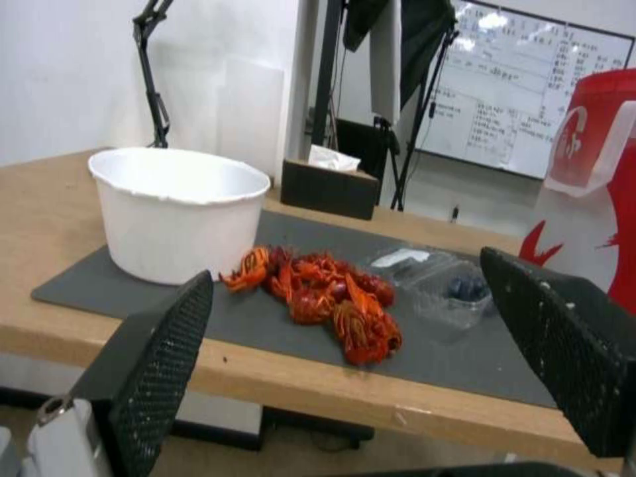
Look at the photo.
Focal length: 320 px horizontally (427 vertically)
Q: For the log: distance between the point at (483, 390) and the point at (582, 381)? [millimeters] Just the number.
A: 298
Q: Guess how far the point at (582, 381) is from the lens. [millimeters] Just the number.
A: 71
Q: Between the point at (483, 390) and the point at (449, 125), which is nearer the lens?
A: point at (483, 390)
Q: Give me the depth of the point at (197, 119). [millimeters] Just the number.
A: 857
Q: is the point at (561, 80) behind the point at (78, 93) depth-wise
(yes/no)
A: Yes.
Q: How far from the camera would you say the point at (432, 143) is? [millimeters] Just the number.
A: 2600
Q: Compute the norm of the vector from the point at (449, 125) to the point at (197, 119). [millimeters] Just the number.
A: 2234
